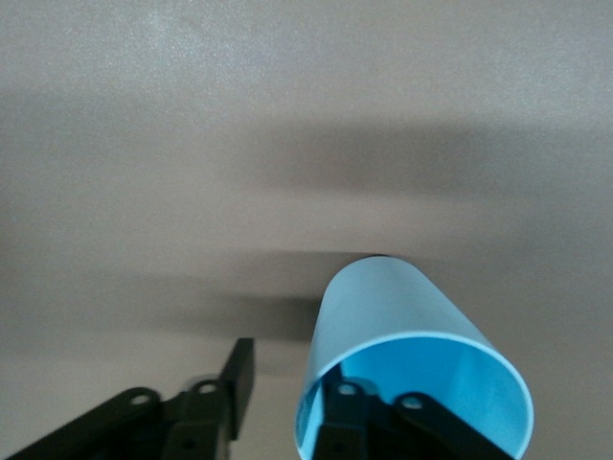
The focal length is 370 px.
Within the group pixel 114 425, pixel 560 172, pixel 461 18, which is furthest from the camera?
pixel 560 172

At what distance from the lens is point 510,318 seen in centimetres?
19.9

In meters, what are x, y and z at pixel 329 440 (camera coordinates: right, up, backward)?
(0.005, -0.049, -0.088)

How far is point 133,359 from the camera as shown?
212 millimetres

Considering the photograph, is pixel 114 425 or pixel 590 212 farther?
pixel 590 212

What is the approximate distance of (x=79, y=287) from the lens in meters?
0.196

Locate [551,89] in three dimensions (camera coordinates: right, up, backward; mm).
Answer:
(105, 63, -160)

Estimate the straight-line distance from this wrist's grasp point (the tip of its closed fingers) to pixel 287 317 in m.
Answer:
0.040

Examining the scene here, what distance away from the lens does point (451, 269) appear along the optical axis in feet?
0.623

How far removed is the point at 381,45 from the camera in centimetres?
15.5

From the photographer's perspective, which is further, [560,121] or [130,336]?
[130,336]

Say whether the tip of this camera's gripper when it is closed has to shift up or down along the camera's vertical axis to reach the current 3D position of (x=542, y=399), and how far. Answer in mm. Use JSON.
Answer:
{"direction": "down", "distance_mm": 35}

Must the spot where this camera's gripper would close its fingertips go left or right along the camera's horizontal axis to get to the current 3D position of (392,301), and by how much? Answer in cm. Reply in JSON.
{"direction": "right", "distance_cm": 4.2}

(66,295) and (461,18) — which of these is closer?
(461,18)

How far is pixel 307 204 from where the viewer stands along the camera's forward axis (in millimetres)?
179

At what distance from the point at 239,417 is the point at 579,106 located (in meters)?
0.194

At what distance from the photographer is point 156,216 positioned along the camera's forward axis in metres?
0.182

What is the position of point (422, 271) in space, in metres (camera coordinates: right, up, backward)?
(0.058, -0.019, -0.190)

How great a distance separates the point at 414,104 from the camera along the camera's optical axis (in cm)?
16.3

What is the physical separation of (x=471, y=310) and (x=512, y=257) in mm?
35

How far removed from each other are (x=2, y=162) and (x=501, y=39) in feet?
0.759

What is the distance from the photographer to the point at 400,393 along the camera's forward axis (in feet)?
0.587

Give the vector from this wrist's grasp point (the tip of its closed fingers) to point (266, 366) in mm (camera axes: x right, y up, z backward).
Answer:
(-14, -14, -48)

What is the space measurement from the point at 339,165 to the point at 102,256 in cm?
12.9

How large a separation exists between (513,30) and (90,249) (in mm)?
221

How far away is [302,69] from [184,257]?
0.107m

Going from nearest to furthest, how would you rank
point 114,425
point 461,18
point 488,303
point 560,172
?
point 114,425 < point 461,18 < point 560,172 < point 488,303
